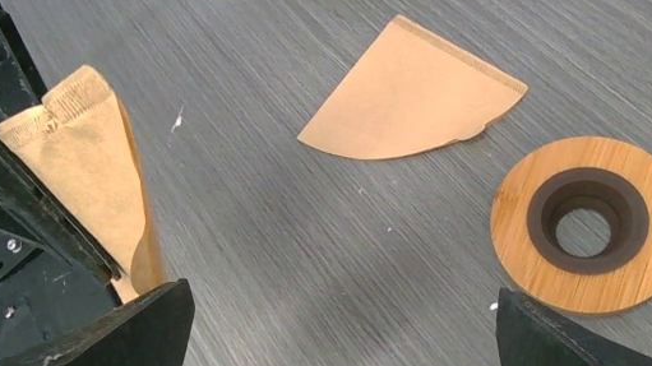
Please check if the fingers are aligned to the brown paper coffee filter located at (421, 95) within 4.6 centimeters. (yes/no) no
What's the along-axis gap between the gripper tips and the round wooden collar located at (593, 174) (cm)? About 13.5 centimeters, forward only.
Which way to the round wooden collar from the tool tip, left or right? Right.
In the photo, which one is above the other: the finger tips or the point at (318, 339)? The finger tips appear above the point at (318, 339) in the photo.
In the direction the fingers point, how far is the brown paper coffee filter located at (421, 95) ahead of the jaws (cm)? Around 22.9 centimeters forward.
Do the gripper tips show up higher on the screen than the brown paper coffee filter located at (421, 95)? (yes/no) No.
